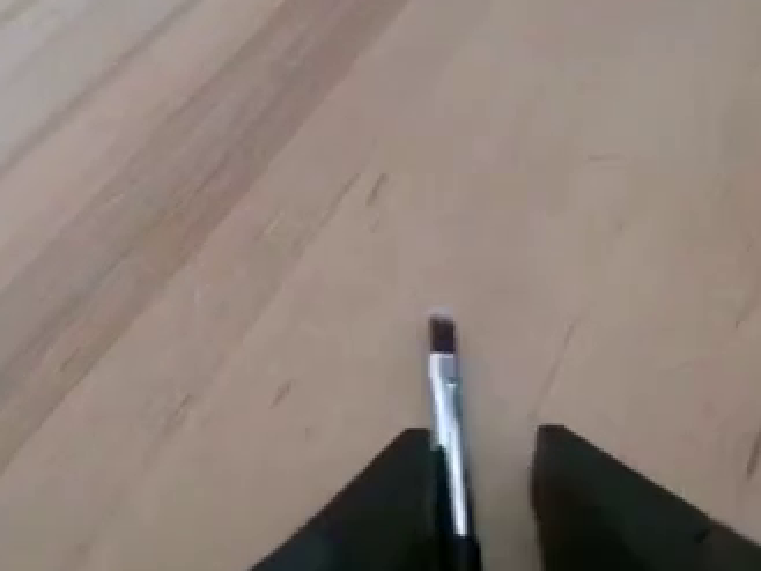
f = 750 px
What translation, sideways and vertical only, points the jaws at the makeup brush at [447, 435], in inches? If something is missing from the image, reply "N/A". left: 0.3; up: 0.4
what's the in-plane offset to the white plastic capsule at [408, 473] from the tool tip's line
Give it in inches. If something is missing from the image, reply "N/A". N/A
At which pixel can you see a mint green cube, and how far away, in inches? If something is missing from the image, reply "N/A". N/A
